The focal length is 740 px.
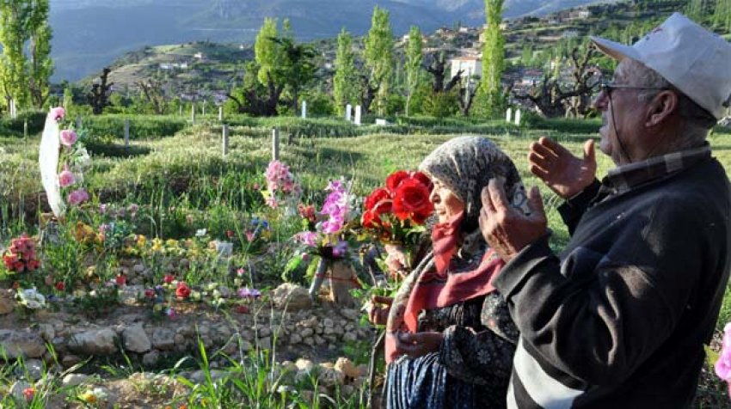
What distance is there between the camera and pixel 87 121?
21.2 meters

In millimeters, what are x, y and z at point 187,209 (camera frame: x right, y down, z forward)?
(-1777, 47, 7355)

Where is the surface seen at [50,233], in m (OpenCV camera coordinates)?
(-2.44, 0.22, 5.71)

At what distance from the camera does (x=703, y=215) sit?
5.13 ft

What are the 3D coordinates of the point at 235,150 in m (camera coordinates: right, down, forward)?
(-2.14, -0.88, 12.14)

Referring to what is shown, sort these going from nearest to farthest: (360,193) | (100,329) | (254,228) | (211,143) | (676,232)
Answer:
(676,232), (100,329), (254,228), (360,193), (211,143)

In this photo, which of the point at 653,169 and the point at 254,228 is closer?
the point at 653,169

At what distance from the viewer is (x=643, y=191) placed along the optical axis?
5.54 feet

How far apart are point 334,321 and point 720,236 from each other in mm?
3427

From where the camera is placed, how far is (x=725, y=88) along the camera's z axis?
66.3 inches

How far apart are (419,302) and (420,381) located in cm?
25

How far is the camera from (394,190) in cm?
287

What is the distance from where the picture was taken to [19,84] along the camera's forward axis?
28406mm

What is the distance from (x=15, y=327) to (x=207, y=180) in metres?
4.72

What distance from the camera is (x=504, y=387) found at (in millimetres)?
2164

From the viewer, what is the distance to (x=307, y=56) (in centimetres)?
3161

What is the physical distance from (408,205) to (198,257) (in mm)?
3384

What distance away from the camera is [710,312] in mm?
1692

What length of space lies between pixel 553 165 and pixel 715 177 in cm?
67

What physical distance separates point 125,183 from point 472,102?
28737mm

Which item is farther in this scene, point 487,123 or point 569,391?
point 487,123

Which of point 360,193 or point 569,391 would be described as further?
point 360,193

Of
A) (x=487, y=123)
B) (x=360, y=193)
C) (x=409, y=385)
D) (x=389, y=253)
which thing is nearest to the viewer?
(x=409, y=385)
